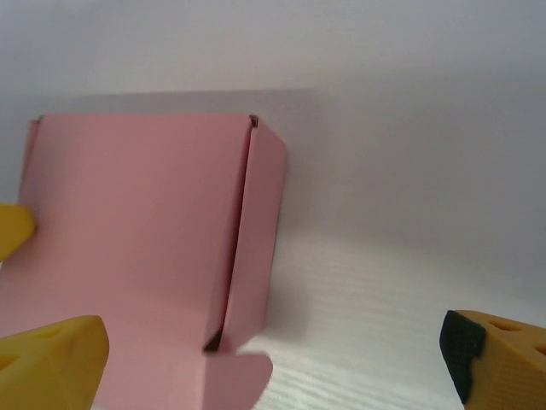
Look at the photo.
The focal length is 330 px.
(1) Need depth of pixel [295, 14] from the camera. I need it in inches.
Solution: around 7.3in
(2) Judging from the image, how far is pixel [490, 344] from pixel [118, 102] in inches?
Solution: around 9.5in
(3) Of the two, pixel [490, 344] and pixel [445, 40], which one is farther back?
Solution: pixel [445, 40]
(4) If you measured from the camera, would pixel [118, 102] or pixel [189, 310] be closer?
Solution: pixel [189, 310]
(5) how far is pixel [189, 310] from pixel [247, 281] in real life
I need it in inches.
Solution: around 1.1in
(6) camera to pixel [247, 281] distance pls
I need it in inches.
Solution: around 5.9in
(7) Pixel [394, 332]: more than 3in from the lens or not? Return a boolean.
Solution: true
